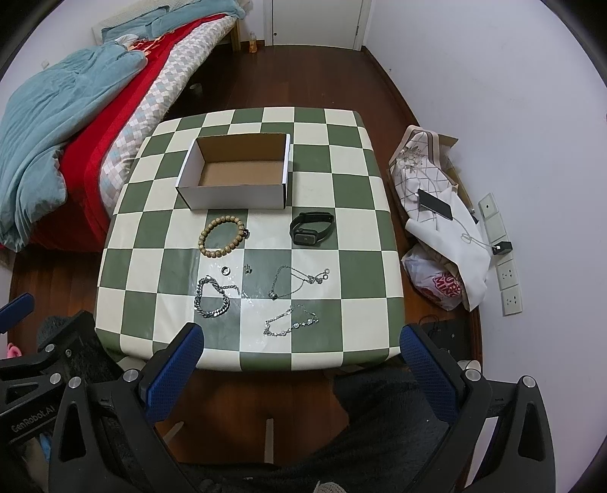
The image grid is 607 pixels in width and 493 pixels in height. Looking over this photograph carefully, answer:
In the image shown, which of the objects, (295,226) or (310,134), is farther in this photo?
(310,134)

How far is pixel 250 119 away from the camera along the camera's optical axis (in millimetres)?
483

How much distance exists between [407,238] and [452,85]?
790 millimetres

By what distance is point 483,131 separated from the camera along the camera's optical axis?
601 millimetres

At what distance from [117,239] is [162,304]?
0.613ft

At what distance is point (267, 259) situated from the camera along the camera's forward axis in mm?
368

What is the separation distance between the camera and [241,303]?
0.343 metres

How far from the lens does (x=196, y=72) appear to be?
4.385 ft

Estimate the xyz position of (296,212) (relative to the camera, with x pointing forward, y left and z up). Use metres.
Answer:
(0.400, 0.010, 0.077)

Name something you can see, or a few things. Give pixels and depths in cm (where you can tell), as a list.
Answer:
- small dark ring [226,270]
- small pendant [312,279]: 36.1 cm
- tan wooden bead bracelet [222,235]
- tiny metal ear stud [247,269]: 36.0 cm
- black smartwatch [312,230]: 35.3 cm
- heavy silver curb-chain bracelet [213,296]

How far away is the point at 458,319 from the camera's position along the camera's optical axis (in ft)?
2.576

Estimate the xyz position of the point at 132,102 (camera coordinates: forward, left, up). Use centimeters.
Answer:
(47.8, 54.7, 50.0)

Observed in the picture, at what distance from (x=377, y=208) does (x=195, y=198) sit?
325mm

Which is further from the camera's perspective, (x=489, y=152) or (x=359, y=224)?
(x=489, y=152)

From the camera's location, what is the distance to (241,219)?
39.0 cm

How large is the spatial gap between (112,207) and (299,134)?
0.503 meters

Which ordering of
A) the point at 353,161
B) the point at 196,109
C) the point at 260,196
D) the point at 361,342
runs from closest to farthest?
1. the point at 361,342
2. the point at 260,196
3. the point at 353,161
4. the point at 196,109

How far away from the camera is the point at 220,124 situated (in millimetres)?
477
